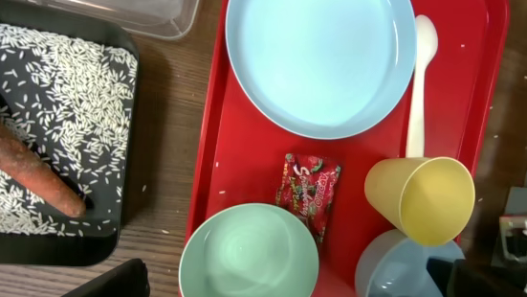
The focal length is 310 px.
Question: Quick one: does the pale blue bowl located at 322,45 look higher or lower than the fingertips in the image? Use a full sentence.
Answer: The pale blue bowl located at 322,45 is higher in the image.

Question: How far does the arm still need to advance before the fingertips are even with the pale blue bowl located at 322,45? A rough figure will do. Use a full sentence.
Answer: Only counting the approach direction, the pale blue bowl located at 322,45 is forward of the fingertip plane by 25 centimeters.

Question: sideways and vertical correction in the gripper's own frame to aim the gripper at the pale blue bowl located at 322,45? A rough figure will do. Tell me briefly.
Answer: Move the gripper 2 centimeters right and 4 centimeters up.

